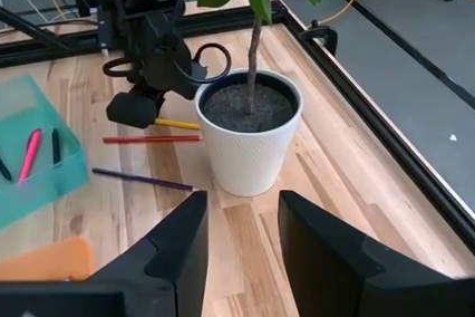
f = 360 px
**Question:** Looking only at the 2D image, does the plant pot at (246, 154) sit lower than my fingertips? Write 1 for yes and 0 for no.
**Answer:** 0

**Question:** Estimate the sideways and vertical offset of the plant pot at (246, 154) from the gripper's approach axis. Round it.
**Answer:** right: 3 centimeters, down: 11 centimeters

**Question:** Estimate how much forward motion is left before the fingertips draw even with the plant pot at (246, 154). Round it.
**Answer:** around 30 centimeters

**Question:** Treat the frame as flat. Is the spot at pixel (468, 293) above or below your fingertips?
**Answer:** below

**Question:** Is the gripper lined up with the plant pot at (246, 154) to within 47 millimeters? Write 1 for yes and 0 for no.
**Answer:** 0

